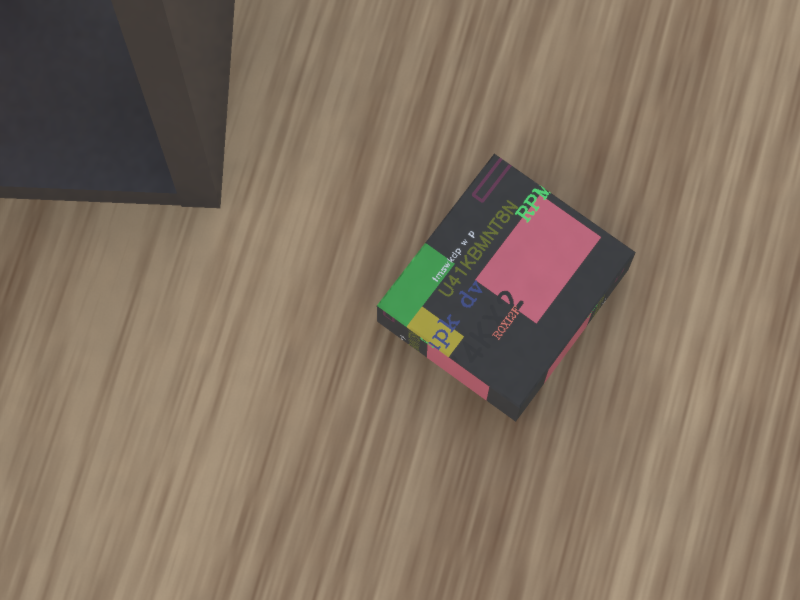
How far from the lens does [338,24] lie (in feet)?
2.842

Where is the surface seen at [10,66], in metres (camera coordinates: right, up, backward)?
(-0.165, 0.099, -0.843)

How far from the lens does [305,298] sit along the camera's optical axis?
83.4 centimetres

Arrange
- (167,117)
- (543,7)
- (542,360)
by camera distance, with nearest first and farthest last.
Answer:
1. (167,117)
2. (542,360)
3. (543,7)

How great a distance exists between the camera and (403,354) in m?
0.828

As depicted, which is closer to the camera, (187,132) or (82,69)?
(187,132)

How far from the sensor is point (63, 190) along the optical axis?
831mm

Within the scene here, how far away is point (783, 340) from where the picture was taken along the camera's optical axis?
830 millimetres

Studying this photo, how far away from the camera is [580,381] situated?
0.825 m

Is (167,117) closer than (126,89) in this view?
Yes

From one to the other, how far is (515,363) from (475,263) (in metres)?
0.044

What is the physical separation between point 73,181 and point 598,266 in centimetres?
22.0

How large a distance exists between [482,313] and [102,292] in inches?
6.34

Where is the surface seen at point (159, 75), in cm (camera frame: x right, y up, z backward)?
(-8.4, 7.9, -69.7)

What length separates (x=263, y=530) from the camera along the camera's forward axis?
2.655 ft

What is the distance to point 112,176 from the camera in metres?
0.831

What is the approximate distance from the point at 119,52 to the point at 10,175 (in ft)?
0.230

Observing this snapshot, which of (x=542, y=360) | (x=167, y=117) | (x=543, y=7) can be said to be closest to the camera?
(x=167, y=117)

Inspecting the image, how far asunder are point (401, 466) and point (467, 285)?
79 mm

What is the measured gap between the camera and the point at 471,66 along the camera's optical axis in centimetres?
86.1

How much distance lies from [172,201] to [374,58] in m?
0.108

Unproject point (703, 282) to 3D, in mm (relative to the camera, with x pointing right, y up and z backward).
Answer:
(127, 7, -836)
